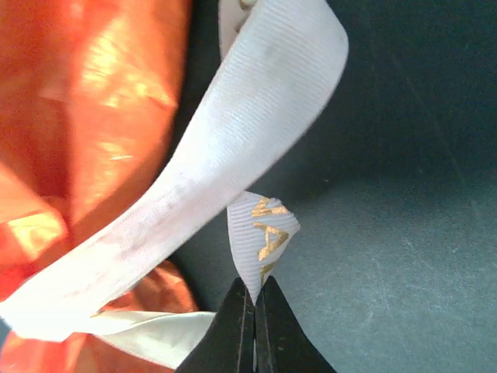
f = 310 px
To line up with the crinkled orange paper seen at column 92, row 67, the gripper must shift left.
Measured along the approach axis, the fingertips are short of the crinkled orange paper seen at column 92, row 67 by 0.04 m.
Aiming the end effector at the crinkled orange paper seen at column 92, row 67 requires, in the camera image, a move up.
